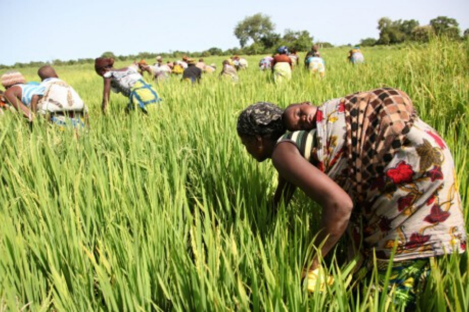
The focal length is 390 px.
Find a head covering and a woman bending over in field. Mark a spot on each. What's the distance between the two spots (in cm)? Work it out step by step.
Head covering: pixel (261, 120), depth ≈ 177.9 cm
Woman bending over in field: pixel (365, 180), depth ≈ 162.5 cm
Difference in the image plane ≈ 50.3 cm
Depth difference = 177.9 − 162.5 = 15.4 cm
Distance = √(difference in the image plane² + depth difference²) = √(50.3² + 15.4²) = 52.6 cm
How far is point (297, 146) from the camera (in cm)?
164.2
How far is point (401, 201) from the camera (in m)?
1.572
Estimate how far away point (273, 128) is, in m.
1.819
